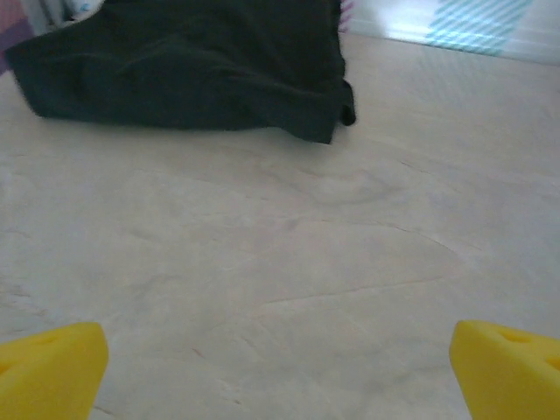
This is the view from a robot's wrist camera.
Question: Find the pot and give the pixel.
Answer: Can't see any pot.

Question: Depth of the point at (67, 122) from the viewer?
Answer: 25.1 cm.

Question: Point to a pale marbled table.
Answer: (306, 246)

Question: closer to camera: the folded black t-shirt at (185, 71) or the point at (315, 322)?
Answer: The point at (315, 322).

